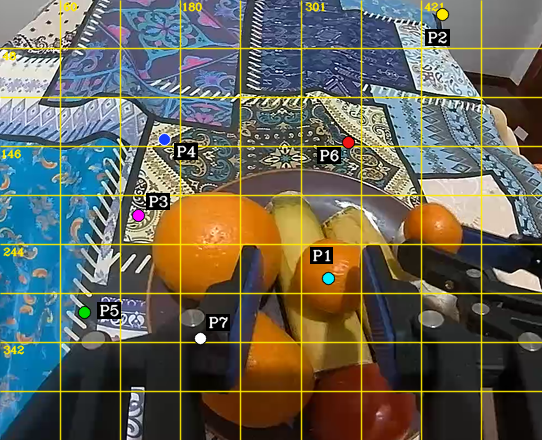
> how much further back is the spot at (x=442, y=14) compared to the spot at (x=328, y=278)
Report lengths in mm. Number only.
1075
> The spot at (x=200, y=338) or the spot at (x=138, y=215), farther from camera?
spot at (x=138, y=215)
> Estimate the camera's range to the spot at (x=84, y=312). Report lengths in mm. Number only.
168
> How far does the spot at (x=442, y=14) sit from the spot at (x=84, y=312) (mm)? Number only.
1718
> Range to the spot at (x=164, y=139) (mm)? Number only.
262
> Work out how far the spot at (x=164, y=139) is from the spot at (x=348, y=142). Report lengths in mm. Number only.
163
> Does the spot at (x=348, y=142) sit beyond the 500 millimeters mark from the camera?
nope
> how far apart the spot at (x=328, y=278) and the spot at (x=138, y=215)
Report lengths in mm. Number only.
139
